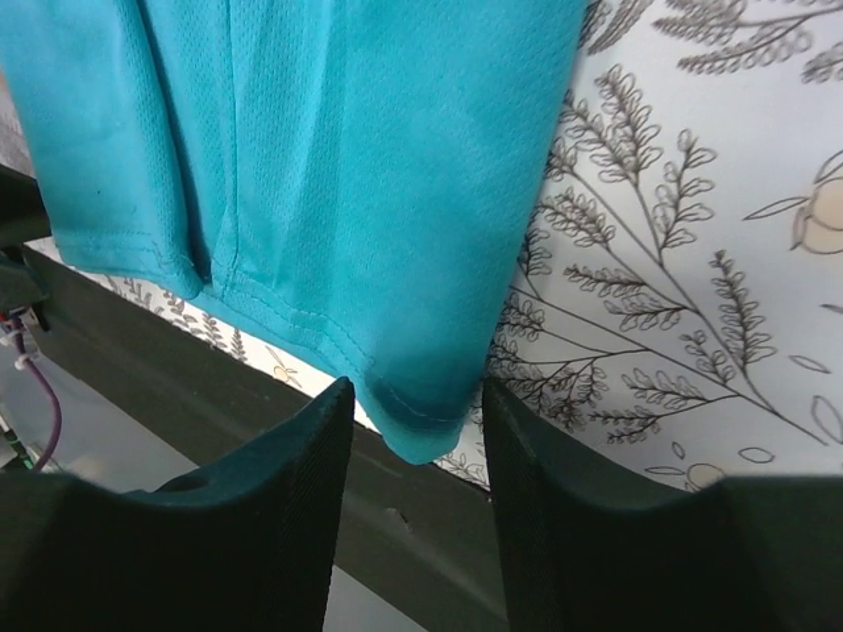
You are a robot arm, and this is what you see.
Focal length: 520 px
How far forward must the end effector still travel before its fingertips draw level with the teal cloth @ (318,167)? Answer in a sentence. Projected onto the approach axis, the distance from the fingertips to the teal cloth @ (318,167) comes to 39 millimetres.
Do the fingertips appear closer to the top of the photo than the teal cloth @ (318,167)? No.
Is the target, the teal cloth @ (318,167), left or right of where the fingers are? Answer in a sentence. Measured against the claw, the teal cloth @ (318,167) lies left.
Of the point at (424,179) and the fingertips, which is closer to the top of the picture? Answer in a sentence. The point at (424,179) is closer to the top edge than the fingertips.
